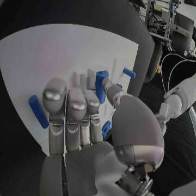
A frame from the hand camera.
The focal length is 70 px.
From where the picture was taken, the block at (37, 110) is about 88 mm away.
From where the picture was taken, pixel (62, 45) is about 92 mm away.
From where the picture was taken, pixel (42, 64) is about 84 mm away.
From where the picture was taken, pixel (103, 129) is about 312 mm away.
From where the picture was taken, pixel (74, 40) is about 102 mm away.
